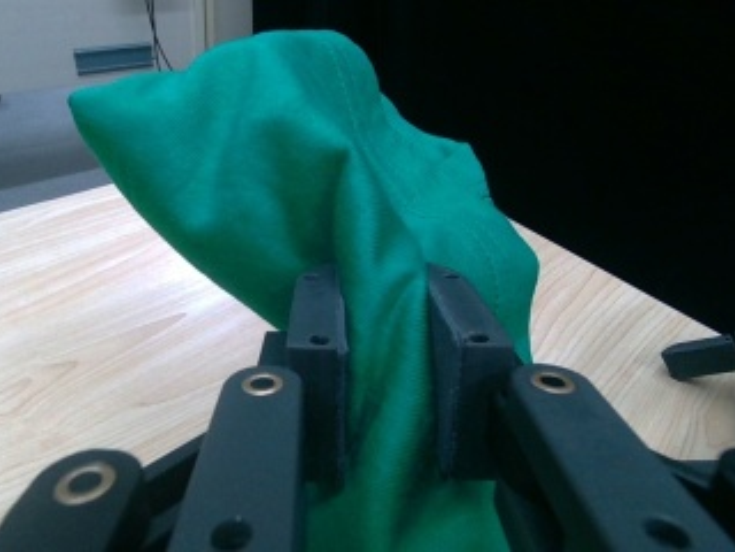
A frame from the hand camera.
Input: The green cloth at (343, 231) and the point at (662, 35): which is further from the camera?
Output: point at (662, 35)
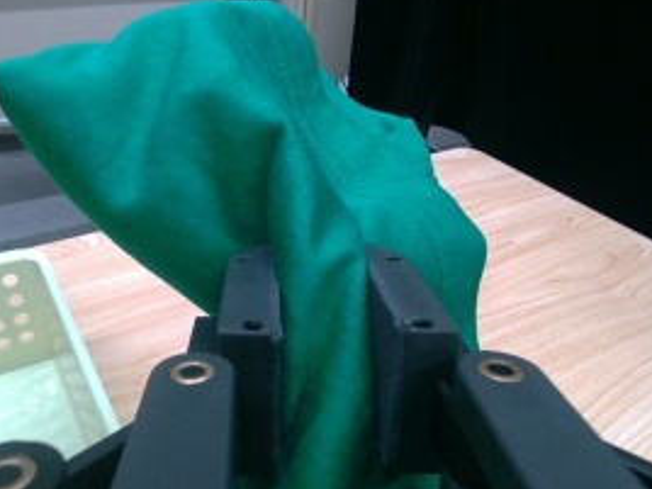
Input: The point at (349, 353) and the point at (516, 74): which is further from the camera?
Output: point at (516, 74)
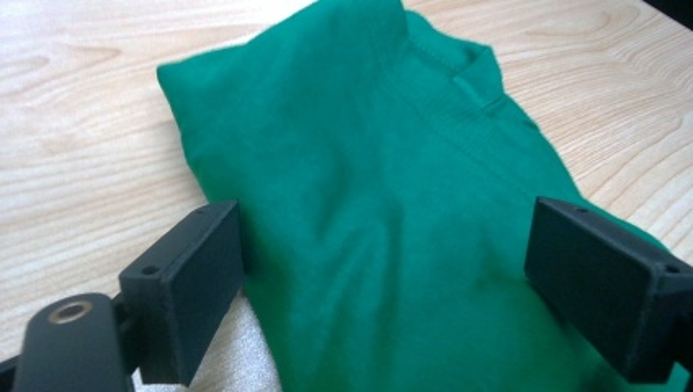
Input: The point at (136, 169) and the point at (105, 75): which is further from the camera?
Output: point at (105, 75)
